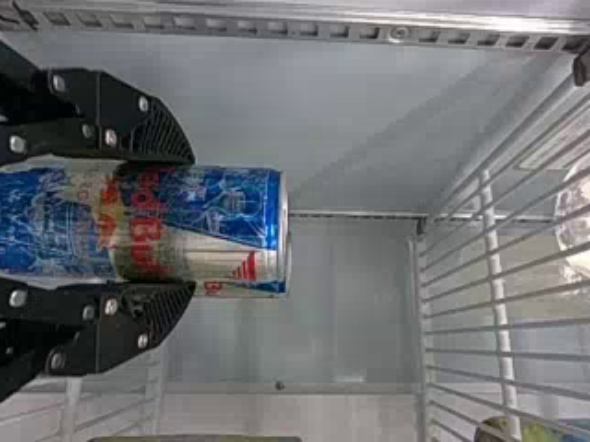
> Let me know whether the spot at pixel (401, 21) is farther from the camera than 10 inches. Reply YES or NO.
NO
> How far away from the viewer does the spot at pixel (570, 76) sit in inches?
7.6 inches
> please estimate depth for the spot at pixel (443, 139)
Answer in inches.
11.0 inches
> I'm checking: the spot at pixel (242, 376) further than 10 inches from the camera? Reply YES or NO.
YES
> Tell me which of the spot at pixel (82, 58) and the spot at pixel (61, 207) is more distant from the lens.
the spot at pixel (82, 58)
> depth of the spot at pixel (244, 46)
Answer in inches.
7.8 inches
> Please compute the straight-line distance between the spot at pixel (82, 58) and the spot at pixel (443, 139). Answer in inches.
8.9 inches
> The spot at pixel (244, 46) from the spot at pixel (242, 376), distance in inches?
13.7 inches
